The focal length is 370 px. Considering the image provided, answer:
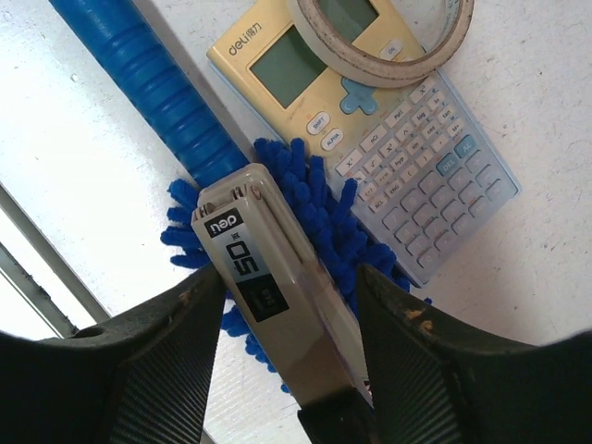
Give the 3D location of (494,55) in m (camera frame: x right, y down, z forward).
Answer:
(0.107, -0.091, 0.195)

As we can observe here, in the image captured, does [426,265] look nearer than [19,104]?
No

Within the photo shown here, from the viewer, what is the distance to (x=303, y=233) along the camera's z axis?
14.6cm

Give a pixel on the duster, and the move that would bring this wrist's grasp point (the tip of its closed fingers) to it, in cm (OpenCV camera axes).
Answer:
[138, 74], offset (-5.7, -7.4, -1.4)

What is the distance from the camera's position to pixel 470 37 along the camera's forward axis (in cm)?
18.9

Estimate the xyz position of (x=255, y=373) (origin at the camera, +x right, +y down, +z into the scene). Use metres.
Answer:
(-0.023, 0.084, 0.209)

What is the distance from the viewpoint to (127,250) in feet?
0.578

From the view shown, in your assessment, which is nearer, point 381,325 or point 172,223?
point 381,325

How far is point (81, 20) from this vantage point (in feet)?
0.424

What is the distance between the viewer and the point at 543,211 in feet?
0.746

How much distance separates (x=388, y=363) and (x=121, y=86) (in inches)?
5.31

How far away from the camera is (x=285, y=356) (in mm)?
132

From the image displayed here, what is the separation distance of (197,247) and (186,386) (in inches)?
3.23

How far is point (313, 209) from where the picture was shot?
155 mm

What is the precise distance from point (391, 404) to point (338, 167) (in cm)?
10.8

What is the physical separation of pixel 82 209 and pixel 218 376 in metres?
0.113

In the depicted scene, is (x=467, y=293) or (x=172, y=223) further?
(x=467, y=293)

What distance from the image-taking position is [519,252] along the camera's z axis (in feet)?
0.757
